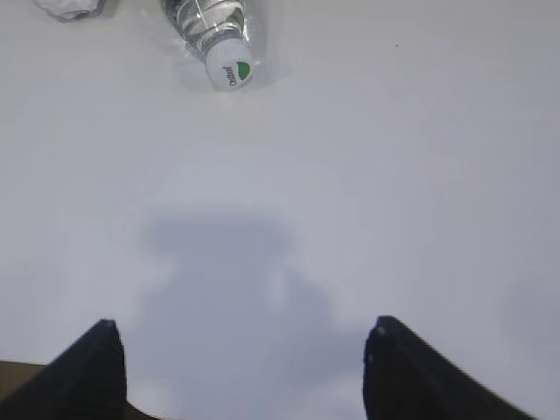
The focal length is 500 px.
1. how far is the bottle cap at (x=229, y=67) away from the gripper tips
265 mm
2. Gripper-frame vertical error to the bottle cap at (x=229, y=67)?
up: 30 mm
